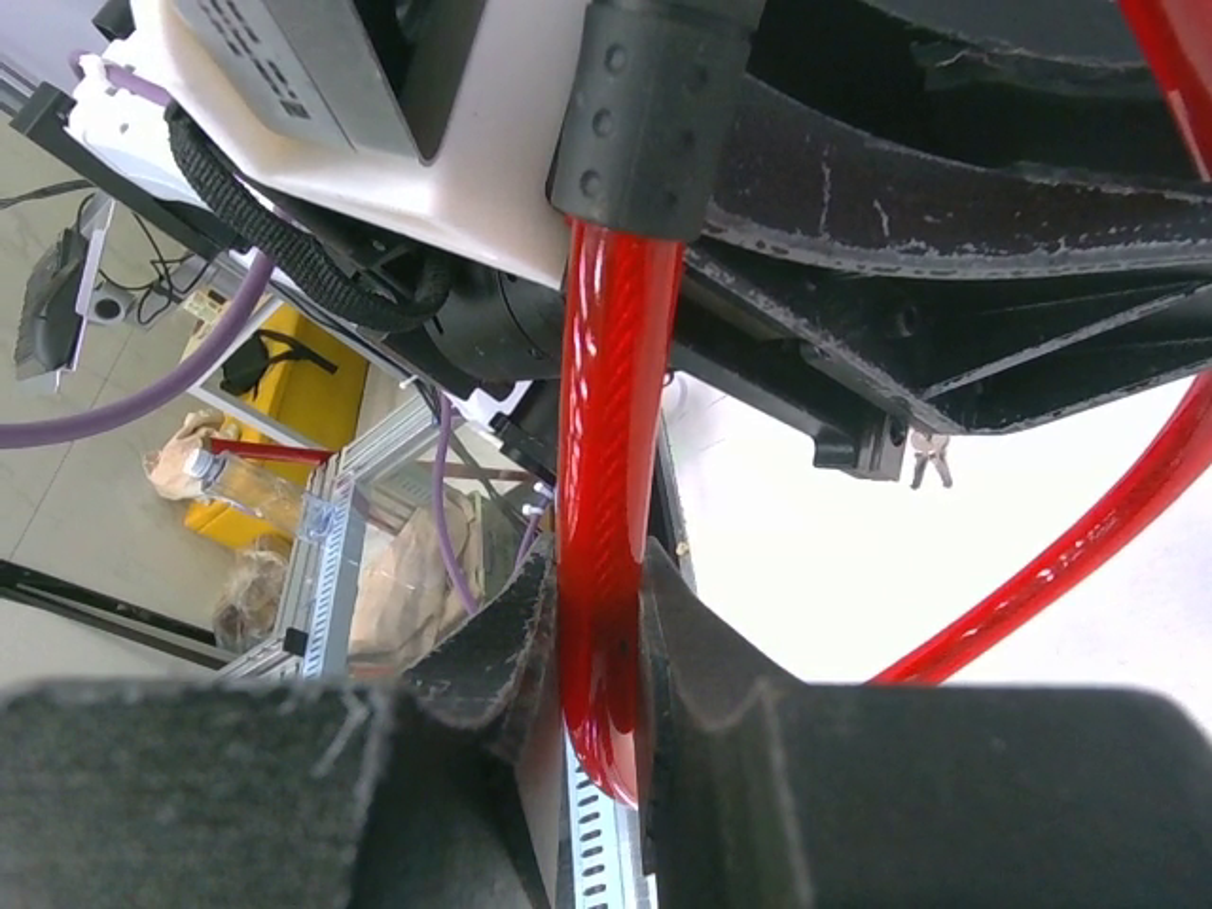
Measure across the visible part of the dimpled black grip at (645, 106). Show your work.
Actual span ≈ 1.9 cm
Edge pixels: (573, 91), (732, 125)
Apparent span = √((732 - 573)² + (125 - 91)²) = 163 px
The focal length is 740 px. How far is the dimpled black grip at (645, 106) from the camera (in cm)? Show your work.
Distance = focal length · actual span / apparent span = 740 · 1.9 / 163 = 8.6 cm
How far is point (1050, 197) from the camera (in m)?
0.10
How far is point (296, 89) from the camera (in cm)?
8.7
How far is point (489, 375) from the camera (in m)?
0.23
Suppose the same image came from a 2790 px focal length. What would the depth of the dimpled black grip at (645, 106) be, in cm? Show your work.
Distance = focal length · actual span / apparent span = 2790 · 1.9 / 163 = 32.5 cm
